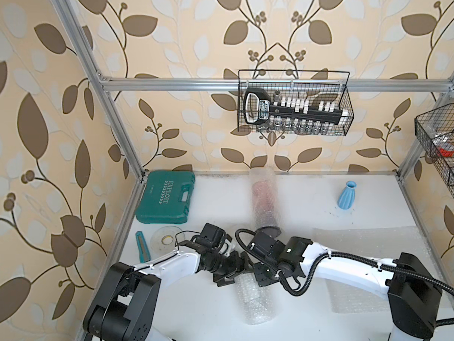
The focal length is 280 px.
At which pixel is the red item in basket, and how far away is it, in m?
(440, 151), 0.827 m
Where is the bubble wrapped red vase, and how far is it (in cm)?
(264, 184), 105.9 cm
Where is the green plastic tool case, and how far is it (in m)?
(165, 196), 1.083 m
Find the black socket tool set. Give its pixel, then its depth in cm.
(290, 114), 84.6 cm
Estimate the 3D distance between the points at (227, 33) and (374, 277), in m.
0.78
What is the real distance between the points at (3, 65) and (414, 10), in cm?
104.6
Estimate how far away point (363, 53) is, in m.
0.87
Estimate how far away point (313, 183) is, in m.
1.21
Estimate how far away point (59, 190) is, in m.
0.77
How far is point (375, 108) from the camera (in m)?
1.01
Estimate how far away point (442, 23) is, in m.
0.80
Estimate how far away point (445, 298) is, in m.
0.88
